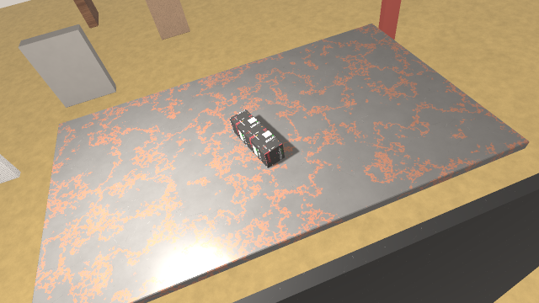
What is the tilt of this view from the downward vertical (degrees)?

42 degrees

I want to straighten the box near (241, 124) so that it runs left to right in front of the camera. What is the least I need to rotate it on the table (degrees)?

55 degrees

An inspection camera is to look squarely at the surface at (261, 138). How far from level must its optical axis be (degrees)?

90 degrees

